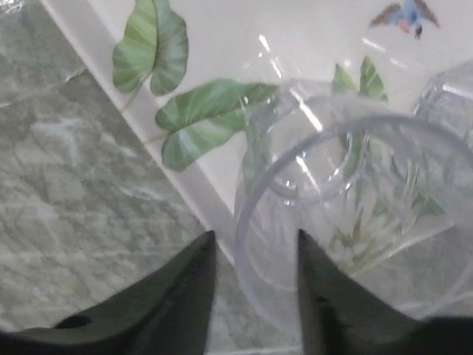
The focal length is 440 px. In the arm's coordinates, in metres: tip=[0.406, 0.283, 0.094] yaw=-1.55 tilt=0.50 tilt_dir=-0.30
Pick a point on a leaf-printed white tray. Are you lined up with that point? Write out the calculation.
Leaf-printed white tray: pixel (186, 22)
Spot straight below the gripper: (235, 166)
Gap right in the image: about -0.019 m
Gap up in the image: about 0.066 m
Image right, in the arm's axes = (cos(yaw), sin(yaw)) = (cos(-1.55), sin(-1.55)) = (0.021, -1.000)
Image up, in the arm's axes = (-sin(yaw), cos(yaw)) = (1.000, 0.021)
Move = gap right * image right + gap up * image up = -0.019 * (0.021, -1.000) + 0.066 * (1.000, 0.021) = (0.066, 0.020) m
Goal = tip + move = (0.406, 0.283) + (0.066, 0.020) = (0.472, 0.303) m
Length of the move = sqrt(0.066^2 + 0.020^2) = 0.069 m
Lined up (within 0.02 m)? 0.069 >= 0.02, so no
